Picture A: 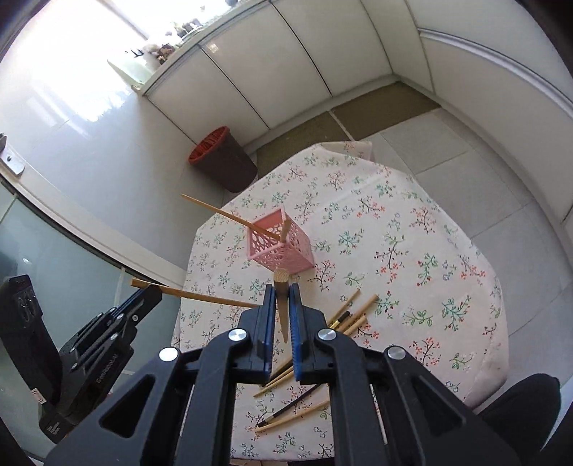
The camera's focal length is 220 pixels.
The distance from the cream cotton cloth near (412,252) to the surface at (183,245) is 31.8 in.
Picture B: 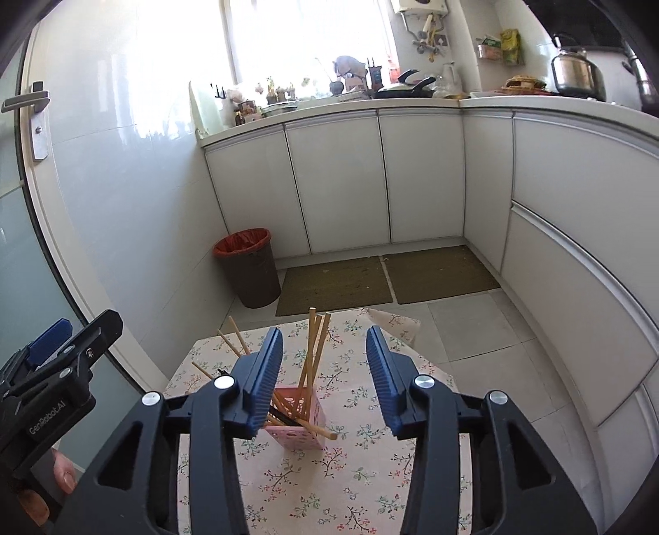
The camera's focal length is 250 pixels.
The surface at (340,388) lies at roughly 17.5 in from the camera.
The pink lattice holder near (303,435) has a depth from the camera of 12.2 in.
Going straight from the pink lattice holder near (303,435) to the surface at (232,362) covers 11.3 in.
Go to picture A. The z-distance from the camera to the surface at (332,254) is 15.4 in.
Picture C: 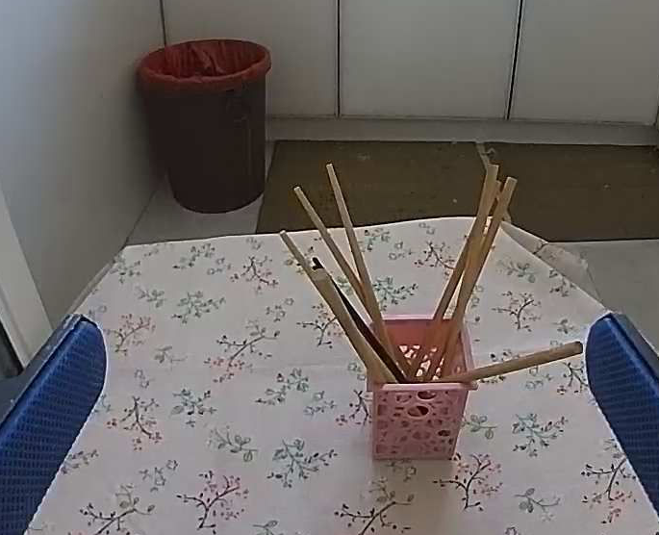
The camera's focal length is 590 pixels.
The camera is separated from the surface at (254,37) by 49.1 in.
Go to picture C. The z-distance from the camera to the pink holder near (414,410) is 17.0 in.
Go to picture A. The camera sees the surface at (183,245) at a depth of 32.8 in.
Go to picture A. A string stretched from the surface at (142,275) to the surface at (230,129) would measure 37.8 in.
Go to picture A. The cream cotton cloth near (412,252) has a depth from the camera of 12.3 in.
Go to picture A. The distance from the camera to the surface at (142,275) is 19.5 in.
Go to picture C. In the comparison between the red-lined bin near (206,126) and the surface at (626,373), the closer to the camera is the surface at (626,373).
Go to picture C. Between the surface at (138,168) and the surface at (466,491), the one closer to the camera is the surface at (466,491).
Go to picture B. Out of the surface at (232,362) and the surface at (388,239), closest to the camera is the surface at (232,362).
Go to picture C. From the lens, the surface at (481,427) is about 19.6 in away.
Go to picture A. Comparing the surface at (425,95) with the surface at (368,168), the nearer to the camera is the surface at (368,168).
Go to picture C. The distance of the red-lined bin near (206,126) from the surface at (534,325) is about 29.1 in.
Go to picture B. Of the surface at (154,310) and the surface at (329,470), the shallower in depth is the surface at (329,470).
